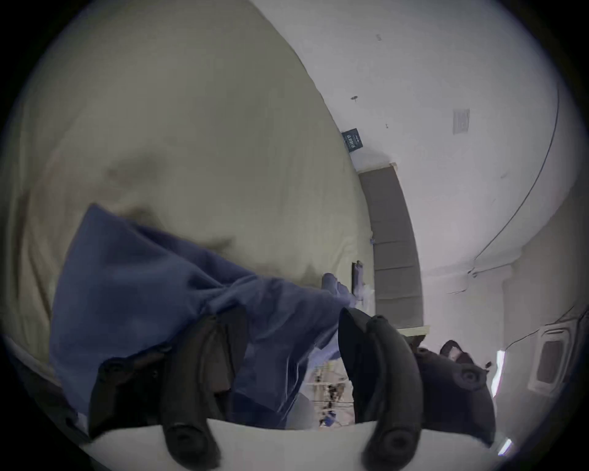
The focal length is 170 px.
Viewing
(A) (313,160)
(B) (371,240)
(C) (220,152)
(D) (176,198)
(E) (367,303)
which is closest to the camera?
(D) (176,198)

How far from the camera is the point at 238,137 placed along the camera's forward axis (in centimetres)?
16.3

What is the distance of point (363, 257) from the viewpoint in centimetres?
76.5

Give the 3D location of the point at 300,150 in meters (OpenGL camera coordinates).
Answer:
(0.011, 0.164, -0.309)

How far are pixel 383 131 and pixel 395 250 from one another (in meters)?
0.823

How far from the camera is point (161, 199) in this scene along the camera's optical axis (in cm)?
9.2

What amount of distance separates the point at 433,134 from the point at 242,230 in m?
1.488

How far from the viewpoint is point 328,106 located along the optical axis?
2.873 feet

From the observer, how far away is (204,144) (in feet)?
0.407

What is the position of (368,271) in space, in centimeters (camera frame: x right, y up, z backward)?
(36.8, -17.4, -80.6)

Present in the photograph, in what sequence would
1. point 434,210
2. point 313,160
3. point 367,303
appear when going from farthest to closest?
point 434,210, point 367,303, point 313,160

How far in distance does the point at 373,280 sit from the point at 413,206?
1311 millimetres

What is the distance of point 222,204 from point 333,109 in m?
1.118

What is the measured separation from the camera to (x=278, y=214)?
216 mm

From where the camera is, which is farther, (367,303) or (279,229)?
(367,303)

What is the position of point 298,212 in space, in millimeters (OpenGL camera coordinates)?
(5, 36, -265)

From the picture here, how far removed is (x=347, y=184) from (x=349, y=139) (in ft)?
2.064

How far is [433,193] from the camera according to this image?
54.70 inches

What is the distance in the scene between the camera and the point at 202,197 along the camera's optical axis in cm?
12.2

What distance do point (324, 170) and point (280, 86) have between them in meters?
0.235

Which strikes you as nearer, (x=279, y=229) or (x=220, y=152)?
(x=220, y=152)

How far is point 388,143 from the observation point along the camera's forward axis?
3.470 feet

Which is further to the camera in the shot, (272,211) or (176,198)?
(272,211)
